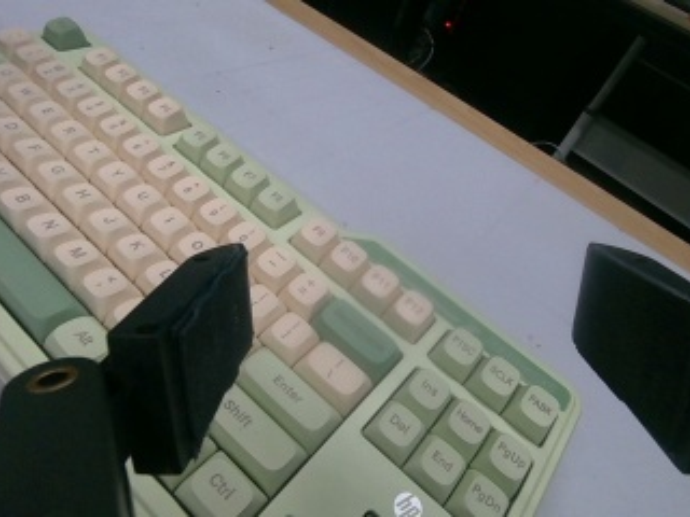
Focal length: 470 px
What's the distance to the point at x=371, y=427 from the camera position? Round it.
Maybe 17 centimeters.
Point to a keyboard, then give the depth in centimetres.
x=136, y=194, 22 centimeters
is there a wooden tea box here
no
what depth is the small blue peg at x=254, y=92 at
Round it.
No small blue peg in view, so I can't say.
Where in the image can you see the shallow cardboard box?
I can't spot any shallow cardboard box.
